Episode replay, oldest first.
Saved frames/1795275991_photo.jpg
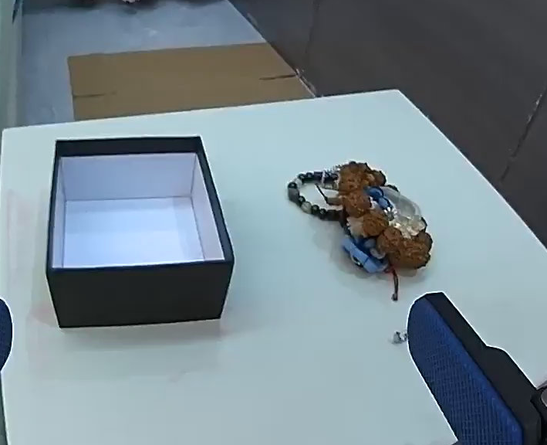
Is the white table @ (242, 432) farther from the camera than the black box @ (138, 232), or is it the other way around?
The farther one is the black box.
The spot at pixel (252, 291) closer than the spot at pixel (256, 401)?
no
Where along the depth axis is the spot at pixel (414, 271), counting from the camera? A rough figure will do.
Around 36 centimeters.
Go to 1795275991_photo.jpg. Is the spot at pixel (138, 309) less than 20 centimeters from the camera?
no
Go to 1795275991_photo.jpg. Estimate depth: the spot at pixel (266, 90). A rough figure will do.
Somewhere near 134 centimeters.
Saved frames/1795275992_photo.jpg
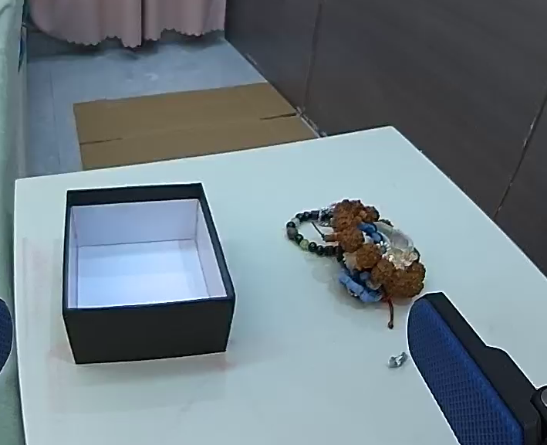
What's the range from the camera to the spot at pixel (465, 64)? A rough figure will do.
85 centimeters.
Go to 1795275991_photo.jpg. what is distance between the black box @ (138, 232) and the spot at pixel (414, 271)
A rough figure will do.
Somewhere around 21 centimeters.
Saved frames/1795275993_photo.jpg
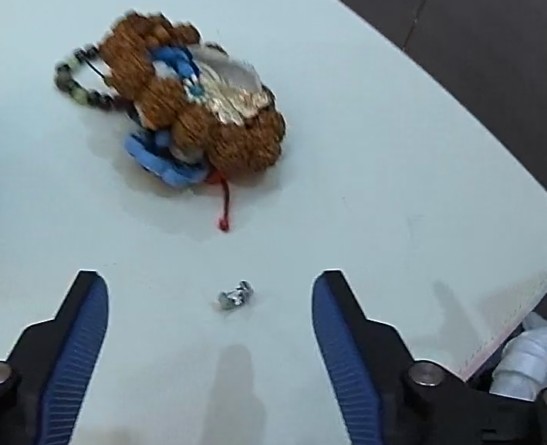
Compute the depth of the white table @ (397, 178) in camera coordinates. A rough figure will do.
Its depth is about 24 centimeters.
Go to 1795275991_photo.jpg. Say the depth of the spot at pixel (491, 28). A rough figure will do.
Looks like 76 centimeters.
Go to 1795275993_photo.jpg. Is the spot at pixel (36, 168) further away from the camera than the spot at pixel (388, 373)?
yes
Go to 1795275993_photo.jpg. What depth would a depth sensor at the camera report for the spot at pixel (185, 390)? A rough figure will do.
16 centimeters.
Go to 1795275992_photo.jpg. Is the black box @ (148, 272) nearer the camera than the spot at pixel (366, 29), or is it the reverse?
The black box @ (148, 272), by the look of it.
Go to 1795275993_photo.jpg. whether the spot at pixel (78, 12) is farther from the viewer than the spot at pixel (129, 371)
yes
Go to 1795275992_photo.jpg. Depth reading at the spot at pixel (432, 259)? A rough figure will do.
I'd estimate 42 centimeters.
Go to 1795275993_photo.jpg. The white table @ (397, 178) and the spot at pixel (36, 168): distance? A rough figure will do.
About 18 centimeters, straight-line.
